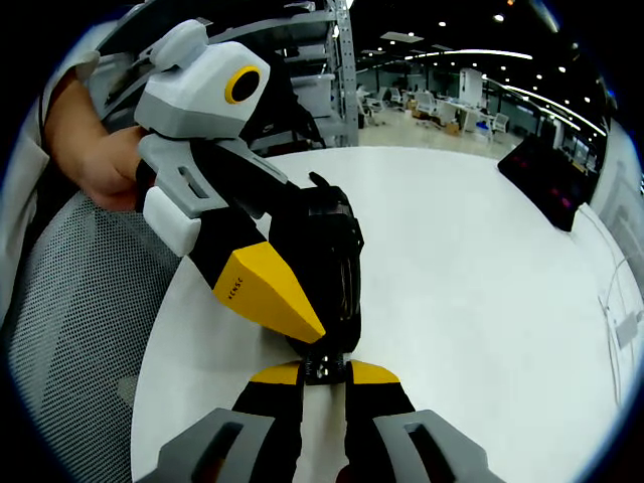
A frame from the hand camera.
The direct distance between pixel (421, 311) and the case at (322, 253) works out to 10.0 cm.
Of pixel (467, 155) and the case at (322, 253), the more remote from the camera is pixel (467, 155).
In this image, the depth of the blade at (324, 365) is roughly 10.8 cm.
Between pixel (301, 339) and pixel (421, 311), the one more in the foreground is pixel (301, 339).
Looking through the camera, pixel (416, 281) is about 17.0 cm away.
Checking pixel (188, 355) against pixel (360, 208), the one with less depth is pixel (188, 355).
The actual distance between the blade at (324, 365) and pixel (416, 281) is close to 10.7 cm.
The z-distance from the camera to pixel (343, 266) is 10.3 cm.
